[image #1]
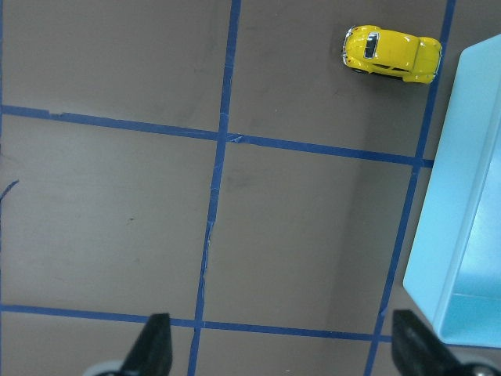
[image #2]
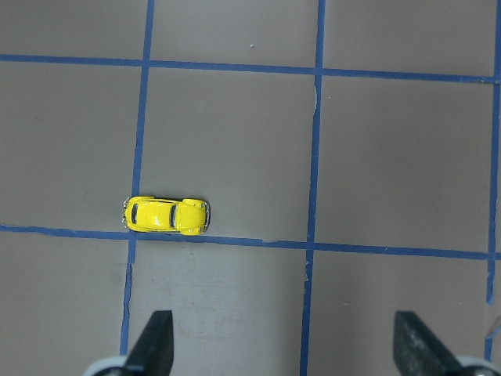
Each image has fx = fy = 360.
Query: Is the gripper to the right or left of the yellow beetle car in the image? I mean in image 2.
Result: right
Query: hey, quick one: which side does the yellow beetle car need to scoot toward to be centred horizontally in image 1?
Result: left
